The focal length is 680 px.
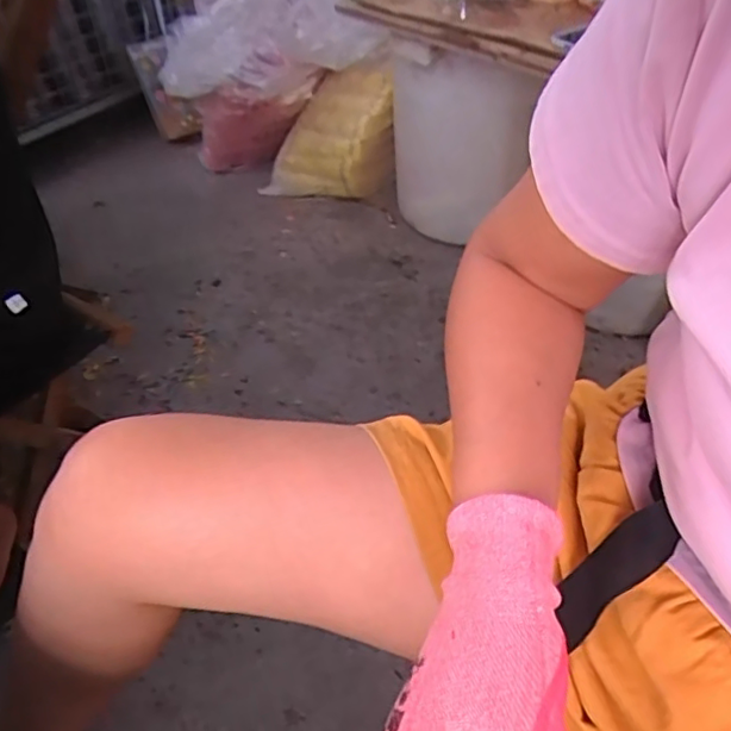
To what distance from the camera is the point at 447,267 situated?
137.1 cm

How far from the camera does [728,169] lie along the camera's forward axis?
0.22m

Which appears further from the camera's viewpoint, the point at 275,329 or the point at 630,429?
the point at 275,329

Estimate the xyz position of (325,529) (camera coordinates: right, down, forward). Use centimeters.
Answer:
(-2.4, 9.7, 40.2)

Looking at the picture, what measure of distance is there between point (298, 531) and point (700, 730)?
222 mm

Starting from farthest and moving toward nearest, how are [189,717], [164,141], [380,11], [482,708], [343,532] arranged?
[164,141] → [380,11] → [189,717] → [343,532] → [482,708]

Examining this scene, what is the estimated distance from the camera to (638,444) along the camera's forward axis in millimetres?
400

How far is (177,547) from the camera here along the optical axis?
386 mm

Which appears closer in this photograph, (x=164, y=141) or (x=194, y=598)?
(x=194, y=598)

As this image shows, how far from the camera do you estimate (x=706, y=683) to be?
12.24 inches

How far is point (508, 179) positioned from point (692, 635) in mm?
1062

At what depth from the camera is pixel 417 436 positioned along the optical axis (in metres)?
0.45

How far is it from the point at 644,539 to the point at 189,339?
1.03 meters

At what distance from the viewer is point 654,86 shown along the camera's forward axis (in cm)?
22.5

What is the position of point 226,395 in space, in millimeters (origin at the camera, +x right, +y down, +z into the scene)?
(-240, 53, 1176)

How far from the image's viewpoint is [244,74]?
4.359 ft

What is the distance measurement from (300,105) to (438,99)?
446 millimetres

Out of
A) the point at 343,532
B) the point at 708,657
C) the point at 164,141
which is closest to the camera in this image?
the point at 708,657

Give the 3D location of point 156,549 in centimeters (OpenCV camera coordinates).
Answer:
(-11.8, 10.4, 38.5)

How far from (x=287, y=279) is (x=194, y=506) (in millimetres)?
1029

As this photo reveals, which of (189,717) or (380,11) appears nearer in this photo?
(189,717)

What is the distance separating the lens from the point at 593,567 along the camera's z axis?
360mm

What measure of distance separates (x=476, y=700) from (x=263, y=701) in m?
0.69
